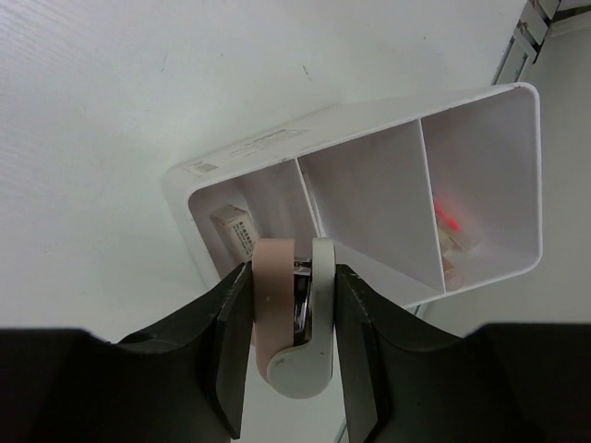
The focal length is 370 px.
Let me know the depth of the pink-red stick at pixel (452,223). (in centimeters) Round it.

The pink-red stick at pixel (452,223) sits about 21 centimeters away.

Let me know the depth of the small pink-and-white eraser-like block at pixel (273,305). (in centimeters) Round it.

The small pink-and-white eraser-like block at pixel (273,305) sits about 13 centimeters away.

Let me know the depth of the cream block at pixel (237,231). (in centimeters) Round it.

The cream block at pixel (237,231) sits about 23 centimeters away.

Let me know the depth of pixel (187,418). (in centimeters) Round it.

Pixel (187,418) sits about 6 centimeters away.

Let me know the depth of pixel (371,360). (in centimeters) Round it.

Pixel (371,360) sits about 7 centimeters away.

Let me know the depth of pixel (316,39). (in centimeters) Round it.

Pixel (316,39) sits about 24 centimeters away.

